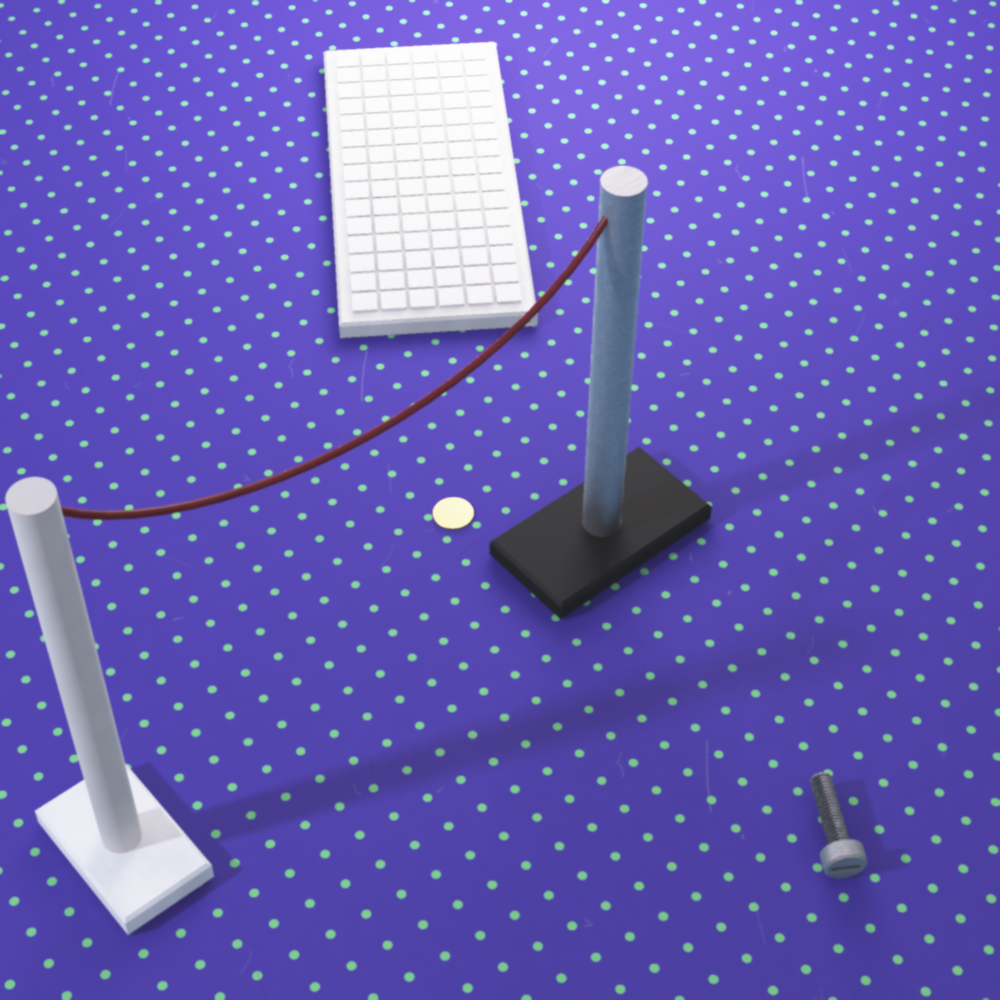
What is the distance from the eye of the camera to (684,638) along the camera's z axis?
1118 mm

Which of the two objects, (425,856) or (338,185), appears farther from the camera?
(338,185)

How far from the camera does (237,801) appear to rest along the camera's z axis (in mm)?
1045

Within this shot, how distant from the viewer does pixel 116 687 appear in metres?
1.09

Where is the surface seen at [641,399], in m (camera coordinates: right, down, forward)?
(0.090, -0.064, 1.245)

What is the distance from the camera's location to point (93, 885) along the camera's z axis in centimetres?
99.8

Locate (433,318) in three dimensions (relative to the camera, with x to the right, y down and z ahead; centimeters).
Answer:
(-4.4, -11.9, 127.5)

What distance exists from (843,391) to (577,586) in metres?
0.25

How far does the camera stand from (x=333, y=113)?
1.42 m

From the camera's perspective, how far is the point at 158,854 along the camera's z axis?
3.300 ft

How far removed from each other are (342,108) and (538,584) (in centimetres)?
46.2

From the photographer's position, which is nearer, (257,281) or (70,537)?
(70,537)

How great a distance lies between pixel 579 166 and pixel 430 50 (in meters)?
0.16

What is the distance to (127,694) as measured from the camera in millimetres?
1091

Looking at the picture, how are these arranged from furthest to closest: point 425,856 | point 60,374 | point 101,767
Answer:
point 60,374
point 425,856
point 101,767

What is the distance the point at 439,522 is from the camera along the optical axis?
46.19 inches

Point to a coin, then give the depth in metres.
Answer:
(453,513), 1.178 metres

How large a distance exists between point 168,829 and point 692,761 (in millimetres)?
283
